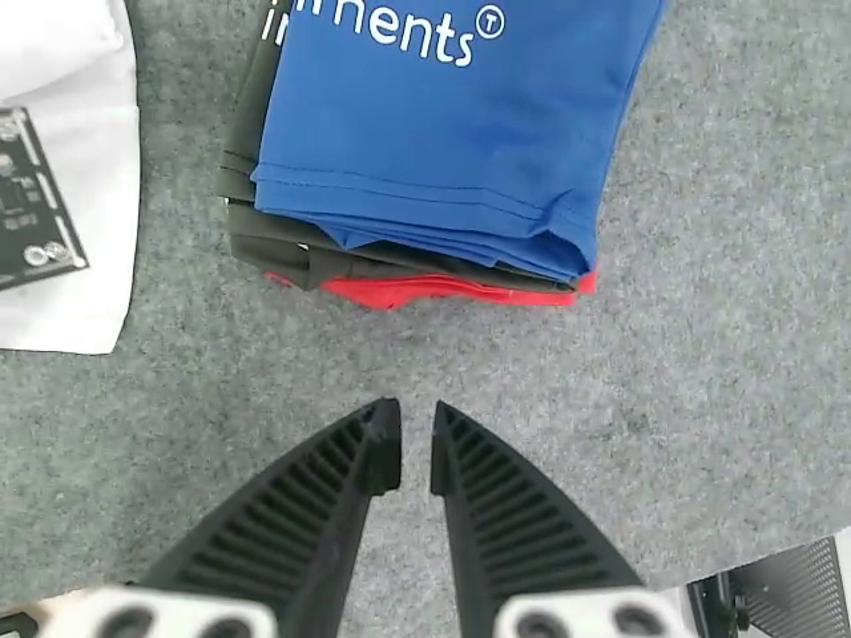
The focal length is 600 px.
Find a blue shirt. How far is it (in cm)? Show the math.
Location: (452, 120)
Edges: (273, 90), (615, 139)
Size in the image = sqrt((615 - 273)^2 + (139 - 90)^2) = 345 px
Actual size: about 14.2 cm
Depth = focal length * actual size / size in the image = 600 * 14.2 / 345 = 24.7 cm
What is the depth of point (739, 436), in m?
0.350
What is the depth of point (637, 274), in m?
0.324
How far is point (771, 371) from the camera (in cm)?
35.2
